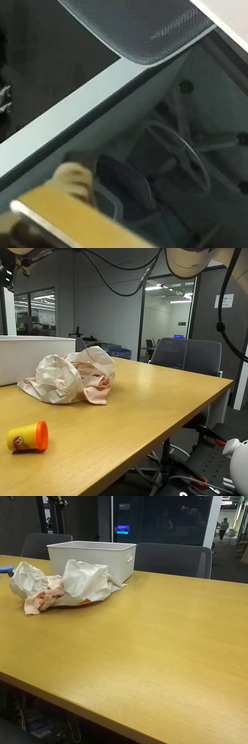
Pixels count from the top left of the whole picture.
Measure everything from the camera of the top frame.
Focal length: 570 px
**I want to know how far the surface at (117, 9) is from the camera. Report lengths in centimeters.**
73.7 cm from the camera.

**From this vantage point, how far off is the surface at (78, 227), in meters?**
I'd estimate 0.111 m.

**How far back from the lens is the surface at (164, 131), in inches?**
I'd say 141.3 in.

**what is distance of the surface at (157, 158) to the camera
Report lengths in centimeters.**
The surface at (157, 158) sits about 386.0 cm away.

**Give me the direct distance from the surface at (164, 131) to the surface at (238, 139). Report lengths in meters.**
Roughly 0.528 m.

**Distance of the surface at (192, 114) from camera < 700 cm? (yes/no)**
Yes

